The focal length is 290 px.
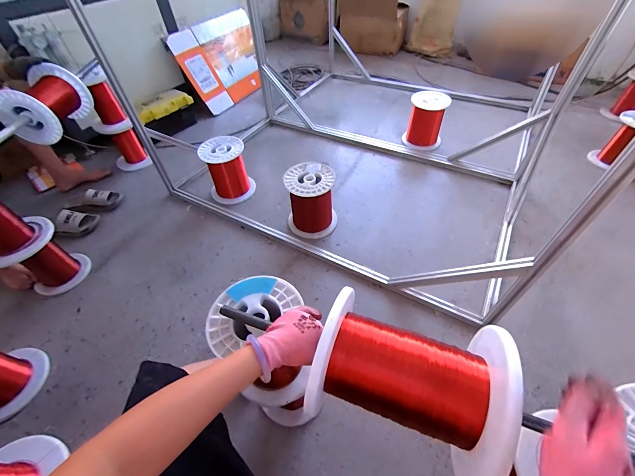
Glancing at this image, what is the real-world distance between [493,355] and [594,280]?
3.185ft

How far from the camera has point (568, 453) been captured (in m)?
0.259

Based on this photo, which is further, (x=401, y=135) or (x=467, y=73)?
(x=467, y=73)

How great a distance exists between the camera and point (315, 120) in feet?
5.763

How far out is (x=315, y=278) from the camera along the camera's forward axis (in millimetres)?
1085

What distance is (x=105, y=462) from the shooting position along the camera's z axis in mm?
261

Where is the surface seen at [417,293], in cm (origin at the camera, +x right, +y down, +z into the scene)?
(33.0, 18.4, 96.7)

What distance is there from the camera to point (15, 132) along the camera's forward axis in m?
0.964

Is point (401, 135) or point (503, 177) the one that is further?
point (401, 135)

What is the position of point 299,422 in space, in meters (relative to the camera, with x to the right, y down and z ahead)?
(-0.047, 0.486, 0.770)

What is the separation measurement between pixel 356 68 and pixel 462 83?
2.487ft

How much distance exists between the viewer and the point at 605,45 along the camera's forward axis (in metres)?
1.663

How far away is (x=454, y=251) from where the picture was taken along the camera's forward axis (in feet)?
3.714

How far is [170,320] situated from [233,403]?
0.399 meters

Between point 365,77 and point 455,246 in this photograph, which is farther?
point 365,77

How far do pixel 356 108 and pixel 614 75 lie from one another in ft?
4.864

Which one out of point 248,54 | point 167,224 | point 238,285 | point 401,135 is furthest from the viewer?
point 248,54

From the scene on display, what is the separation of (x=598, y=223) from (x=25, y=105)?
212.7 centimetres

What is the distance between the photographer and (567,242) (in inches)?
23.96

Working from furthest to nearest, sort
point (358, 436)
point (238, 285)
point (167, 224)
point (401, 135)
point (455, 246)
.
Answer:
point (401, 135)
point (167, 224)
point (455, 246)
point (358, 436)
point (238, 285)

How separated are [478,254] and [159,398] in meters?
1.111

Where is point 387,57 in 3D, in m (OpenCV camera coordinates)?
(0.576, -1.498, 2.420)

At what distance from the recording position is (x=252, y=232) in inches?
48.27
